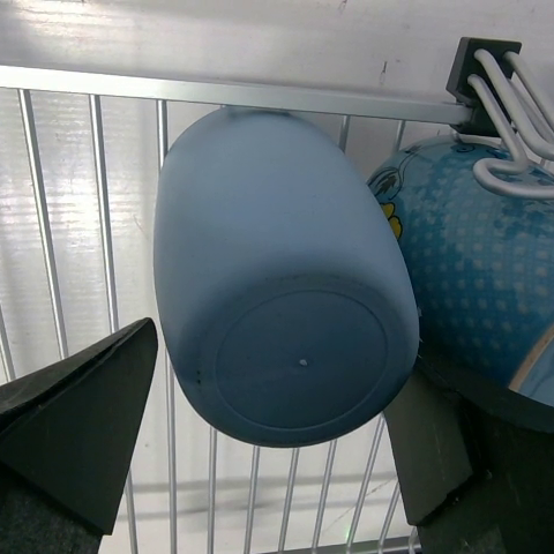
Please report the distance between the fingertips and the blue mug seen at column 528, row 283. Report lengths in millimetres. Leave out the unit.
78
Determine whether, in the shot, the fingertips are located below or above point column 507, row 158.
below
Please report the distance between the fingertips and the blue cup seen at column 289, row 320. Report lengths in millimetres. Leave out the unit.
59
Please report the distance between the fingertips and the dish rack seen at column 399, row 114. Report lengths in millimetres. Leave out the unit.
88
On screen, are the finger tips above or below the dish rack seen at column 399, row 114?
below
